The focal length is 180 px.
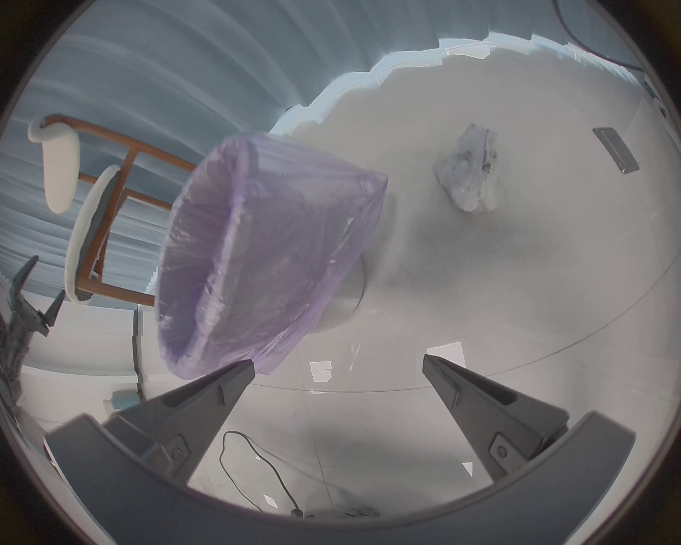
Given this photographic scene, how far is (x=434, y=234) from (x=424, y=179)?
101 mm

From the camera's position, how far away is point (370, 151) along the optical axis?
1.102 ft

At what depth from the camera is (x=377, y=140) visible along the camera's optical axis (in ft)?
1.087

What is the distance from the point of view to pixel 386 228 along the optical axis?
11.77 inches

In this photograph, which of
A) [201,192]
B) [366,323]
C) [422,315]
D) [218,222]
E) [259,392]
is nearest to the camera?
[201,192]

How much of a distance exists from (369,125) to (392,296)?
0.376 meters

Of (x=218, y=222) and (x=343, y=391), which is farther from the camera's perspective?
(x=343, y=391)

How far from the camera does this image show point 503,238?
0.674 ft

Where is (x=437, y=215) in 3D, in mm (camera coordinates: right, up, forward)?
(153, 89, 259)

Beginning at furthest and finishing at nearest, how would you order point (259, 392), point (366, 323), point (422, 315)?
point (259, 392) → point (366, 323) → point (422, 315)

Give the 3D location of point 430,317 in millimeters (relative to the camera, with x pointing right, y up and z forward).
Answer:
(129, -64, 243)

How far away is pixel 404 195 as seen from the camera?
291 mm

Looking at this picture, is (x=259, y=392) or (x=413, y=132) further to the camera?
(x=259, y=392)

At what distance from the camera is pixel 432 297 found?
0.246 meters

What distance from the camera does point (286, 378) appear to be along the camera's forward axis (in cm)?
34.3

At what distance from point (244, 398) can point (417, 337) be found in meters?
0.480

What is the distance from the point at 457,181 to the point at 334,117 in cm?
39.2

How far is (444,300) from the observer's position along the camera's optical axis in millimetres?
237

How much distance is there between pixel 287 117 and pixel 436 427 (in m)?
0.889

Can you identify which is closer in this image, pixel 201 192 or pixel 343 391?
pixel 201 192

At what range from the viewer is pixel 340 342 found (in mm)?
303

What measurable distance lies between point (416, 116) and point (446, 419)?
0.541 metres

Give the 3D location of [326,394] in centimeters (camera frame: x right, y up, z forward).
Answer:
(-2.5, -21.9, 29.4)
